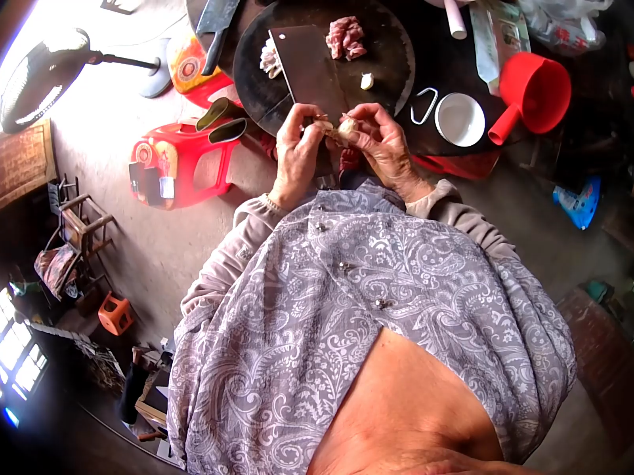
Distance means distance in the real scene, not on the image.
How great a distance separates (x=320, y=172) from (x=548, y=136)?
1.475 meters

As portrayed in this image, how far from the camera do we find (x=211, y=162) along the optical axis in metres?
1.237

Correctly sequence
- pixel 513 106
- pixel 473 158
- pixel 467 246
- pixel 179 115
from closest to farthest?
pixel 467 246 < pixel 513 106 < pixel 473 158 < pixel 179 115

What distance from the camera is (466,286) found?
0.190 m

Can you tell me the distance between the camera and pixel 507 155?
3.606 ft

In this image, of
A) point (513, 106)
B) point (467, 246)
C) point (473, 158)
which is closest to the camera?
point (467, 246)

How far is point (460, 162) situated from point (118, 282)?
8.901 feet

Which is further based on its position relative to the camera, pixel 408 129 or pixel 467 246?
pixel 408 129

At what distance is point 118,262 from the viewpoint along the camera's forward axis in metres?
1.591

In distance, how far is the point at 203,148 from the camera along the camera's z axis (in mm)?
867

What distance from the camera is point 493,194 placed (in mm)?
1271

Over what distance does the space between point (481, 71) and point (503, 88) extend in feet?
0.231

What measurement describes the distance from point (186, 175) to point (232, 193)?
46.0cm

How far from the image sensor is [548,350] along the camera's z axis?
0.403 ft

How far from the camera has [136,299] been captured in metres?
1.768

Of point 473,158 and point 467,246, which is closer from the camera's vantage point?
point 467,246

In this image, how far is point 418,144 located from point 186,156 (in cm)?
82.3

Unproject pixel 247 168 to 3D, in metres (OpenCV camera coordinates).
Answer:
(-0.380, -0.367, 1.245)

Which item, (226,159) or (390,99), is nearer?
(390,99)

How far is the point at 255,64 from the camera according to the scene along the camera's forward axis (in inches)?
15.73

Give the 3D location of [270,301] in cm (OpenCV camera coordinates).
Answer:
(-4.1, 5.5, 20.6)

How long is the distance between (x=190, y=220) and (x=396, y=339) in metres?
1.532

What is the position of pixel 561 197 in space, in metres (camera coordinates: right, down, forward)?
(1.704, -0.274, 1.043)
